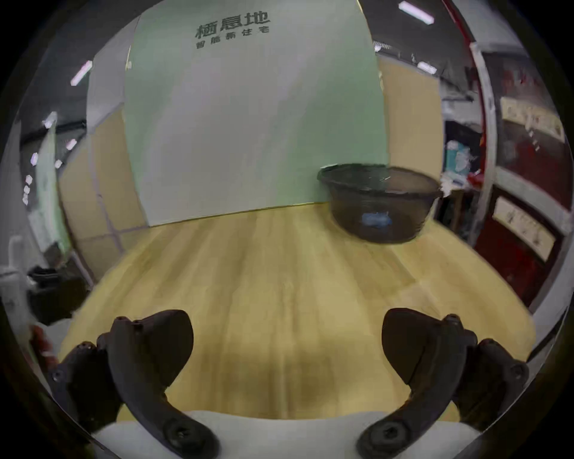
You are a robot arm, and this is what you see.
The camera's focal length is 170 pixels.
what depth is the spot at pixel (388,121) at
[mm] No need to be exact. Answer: 516
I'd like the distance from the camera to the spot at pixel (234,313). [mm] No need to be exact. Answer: 260
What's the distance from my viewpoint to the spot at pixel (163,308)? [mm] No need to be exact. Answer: 270
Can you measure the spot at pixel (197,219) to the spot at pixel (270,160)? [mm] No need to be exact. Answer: 390
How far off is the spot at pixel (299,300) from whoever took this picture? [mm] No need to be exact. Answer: 274
